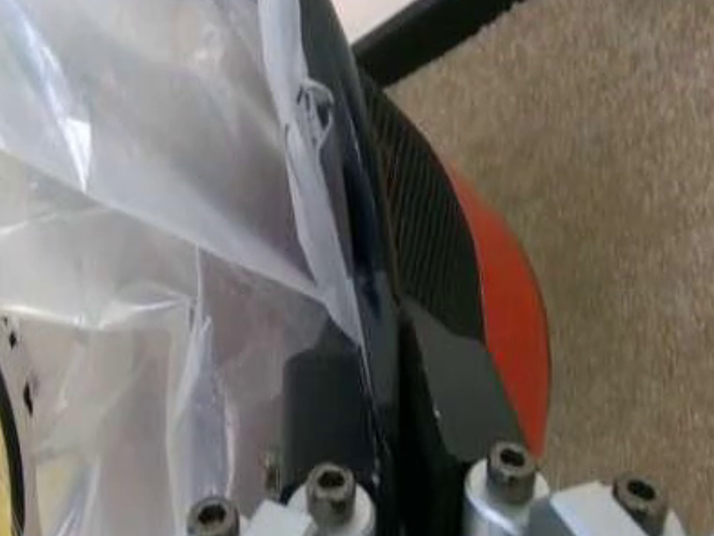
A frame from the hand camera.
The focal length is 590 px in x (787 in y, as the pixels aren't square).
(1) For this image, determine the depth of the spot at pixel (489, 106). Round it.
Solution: 49cm
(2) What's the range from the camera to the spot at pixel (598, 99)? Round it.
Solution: 44cm
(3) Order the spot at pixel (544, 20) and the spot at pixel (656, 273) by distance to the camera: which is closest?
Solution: the spot at pixel (656, 273)
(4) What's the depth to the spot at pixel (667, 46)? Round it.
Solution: 43cm
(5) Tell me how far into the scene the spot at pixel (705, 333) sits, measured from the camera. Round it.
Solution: 37cm
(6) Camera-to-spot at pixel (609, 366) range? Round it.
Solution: 39cm
